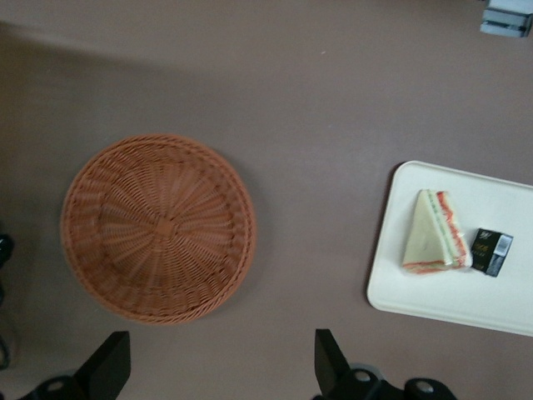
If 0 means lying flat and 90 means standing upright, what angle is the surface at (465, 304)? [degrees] 1°
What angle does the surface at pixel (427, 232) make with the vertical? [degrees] 4°
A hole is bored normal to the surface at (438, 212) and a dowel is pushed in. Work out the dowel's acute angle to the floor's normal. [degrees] 49°
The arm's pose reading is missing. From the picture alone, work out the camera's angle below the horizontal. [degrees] 85°
